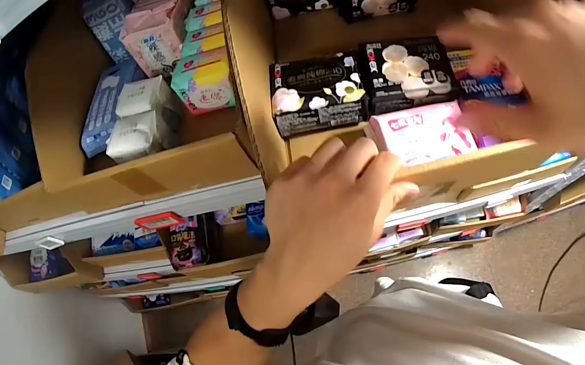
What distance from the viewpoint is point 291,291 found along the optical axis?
25.4 centimetres

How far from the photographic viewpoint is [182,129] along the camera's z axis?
1.458 ft

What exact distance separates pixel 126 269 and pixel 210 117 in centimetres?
58.5

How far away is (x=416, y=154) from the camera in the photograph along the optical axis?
0.32m

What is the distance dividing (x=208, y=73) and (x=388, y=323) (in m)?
0.36

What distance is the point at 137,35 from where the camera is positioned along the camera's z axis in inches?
16.15

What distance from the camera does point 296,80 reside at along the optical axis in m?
0.36

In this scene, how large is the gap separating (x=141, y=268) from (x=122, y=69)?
1.696ft

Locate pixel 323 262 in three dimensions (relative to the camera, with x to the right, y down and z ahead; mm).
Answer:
(21, 58, 238)

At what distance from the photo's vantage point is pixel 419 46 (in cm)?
35.4

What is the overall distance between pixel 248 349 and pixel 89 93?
0.45m

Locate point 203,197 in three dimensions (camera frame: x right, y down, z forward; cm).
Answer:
(-11.6, 2.0, 42.4)

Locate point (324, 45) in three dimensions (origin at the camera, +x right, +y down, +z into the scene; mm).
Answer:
(41, -199, 455)

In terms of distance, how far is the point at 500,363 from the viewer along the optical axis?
0.18 metres

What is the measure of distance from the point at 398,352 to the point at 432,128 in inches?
9.06

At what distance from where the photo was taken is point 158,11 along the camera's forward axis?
0.41 metres

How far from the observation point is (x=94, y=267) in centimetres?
79.4
